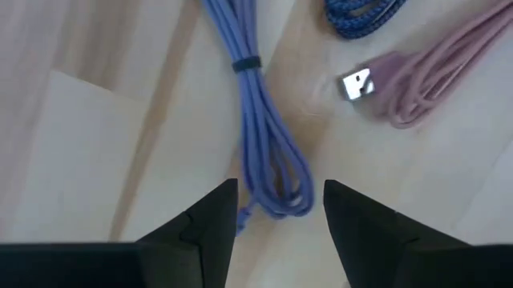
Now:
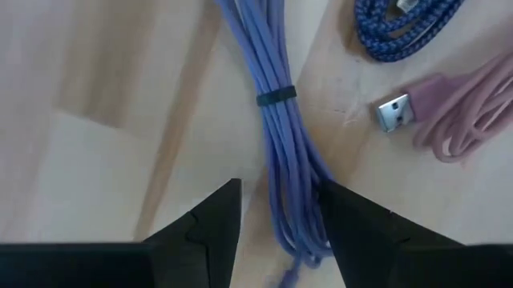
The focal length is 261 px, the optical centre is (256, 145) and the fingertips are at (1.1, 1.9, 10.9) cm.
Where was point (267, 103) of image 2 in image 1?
[239, 70]
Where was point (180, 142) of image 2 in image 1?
[167, 106]
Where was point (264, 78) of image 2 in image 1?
[236, 46]
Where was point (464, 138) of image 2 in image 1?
[414, 108]
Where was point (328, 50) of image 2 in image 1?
[301, 28]
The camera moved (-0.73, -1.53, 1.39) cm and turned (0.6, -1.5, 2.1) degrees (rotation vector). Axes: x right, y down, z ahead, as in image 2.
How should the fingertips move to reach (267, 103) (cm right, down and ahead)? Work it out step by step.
Same point in image 1: (239, 70)
Lens distortion: small
Without the rotation = (239, 70) rotated by (-0.6, 1.5, -2.1) degrees = (243, 74)
Shift in y = 74 - 103 = -29 px
Pixels from centre = 74 - 145 = -71 px
Depth = (focal length * move down - pixels from centre * move ahead) / shift = (261 * (-1.53) - (-71) * 1.39) / (-29) = (-399.33 - (-98.69)) / (-29) = -300.64 / (-29) = 10.4 cm
Right of the camera = (x - centre x) * depth / focal length = (267 - 256) * 10.4 / 261 = 0.4 cm
Down from the camera = (y - centre y) * depth / focal length = (103 - 145) * 10.4 / 261 = -1.7 cm
From the fingertips = (right, down, depth) - fingertips = (0.4, -1.7, 10.4) - (1.1, 1.9, 10.9) = (-0.7, -3.6, -0.5) cm
Between the fingers? no
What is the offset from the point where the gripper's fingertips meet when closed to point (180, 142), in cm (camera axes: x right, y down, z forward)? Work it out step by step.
Same point in image 1: (167, 106)
Lens distortion: small
Without the rotation = (167, 106) rotated by (-0.6, 1.5, -2.1) degrees = (173, 112)
Shift in y = 112 - 142 = -30 px
Pixels from centre = 112 - 145 = -33 px
Depth = (focal length * move down - pixels from centre * move ahead) / shift = (261 * (-1.53) - (-33) * 1.39) / (-30) = (-399.33 - (-45.87)) / (-30) = -353.46 / (-30) = 11.8 cm
Right of the camera = (x - centre x) * depth / focal length = (180 - 256) * 11.8 / 261 = -3.4 cm
Down from the camera = (y - centre y) * depth / focal length = (142 - 145) * 11.8 / 261 = -0.1 cm
From the fingertips = (right, down, depth) - fingertips = (-3.4, -0.1, 11.8) - (1.1, 1.9, 10.9) = (-4.5, -2.0, 0.9) cm
Between the fingers? no
